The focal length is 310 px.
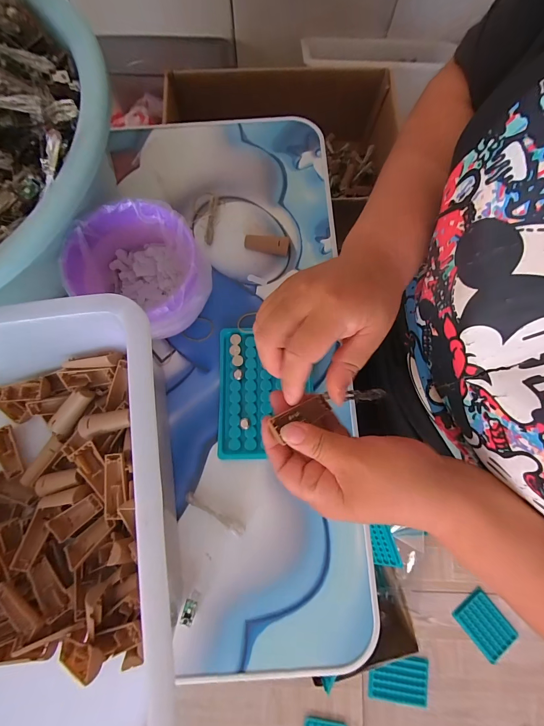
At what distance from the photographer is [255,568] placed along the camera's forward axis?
0.29 metres

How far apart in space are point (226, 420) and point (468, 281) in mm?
234

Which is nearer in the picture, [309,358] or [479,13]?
[309,358]

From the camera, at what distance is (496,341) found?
0.632 ft

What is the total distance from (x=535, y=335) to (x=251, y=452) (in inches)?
9.30

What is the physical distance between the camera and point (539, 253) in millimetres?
171

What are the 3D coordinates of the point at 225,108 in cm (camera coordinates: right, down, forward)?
(-8.9, -48.5, 59.7)

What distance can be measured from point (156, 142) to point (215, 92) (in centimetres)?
29.4

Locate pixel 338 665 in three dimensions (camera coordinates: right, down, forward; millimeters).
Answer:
(57, 262, 272)

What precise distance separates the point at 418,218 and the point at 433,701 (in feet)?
3.36

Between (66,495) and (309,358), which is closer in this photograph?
(309,358)

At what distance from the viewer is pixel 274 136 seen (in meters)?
0.40

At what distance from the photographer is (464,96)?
0.823 feet

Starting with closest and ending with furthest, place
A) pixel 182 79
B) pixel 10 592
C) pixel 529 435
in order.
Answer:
pixel 529 435, pixel 10 592, pixel 182 79

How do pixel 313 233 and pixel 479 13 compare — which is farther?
pixel 479 13

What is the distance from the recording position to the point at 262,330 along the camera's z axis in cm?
21.3

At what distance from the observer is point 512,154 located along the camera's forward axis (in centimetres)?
16.8

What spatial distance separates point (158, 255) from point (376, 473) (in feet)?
0.92

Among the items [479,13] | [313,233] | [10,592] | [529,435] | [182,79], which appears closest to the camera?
[529,435]

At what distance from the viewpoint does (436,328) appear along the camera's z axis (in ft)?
0.76

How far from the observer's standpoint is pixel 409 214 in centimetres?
24.6

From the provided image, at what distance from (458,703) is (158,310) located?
1054 millimetres

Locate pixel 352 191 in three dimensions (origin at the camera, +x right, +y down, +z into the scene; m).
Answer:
(0.156, -0.333, 0.610)
